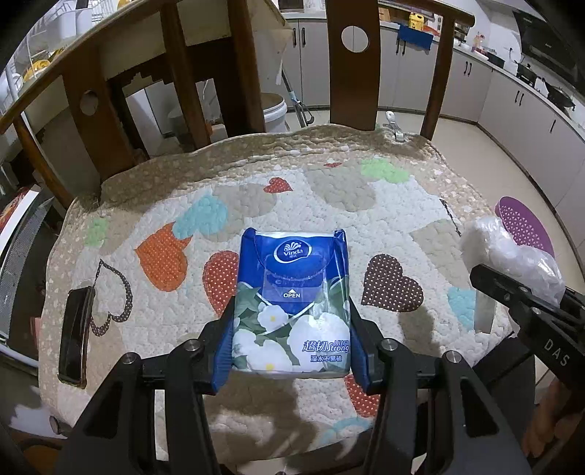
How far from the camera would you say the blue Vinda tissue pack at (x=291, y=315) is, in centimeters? 9.2 cm
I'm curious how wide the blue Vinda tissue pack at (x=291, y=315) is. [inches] 2.0 in
